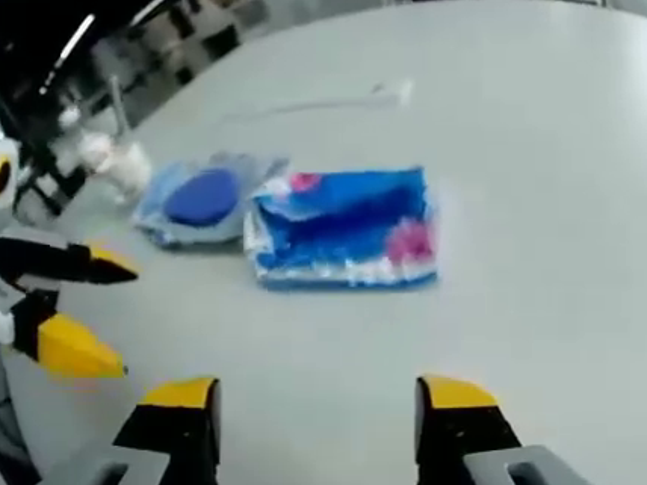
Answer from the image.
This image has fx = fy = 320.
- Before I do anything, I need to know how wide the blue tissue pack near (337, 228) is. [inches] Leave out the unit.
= 5.2
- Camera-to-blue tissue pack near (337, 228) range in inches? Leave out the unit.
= 8.6
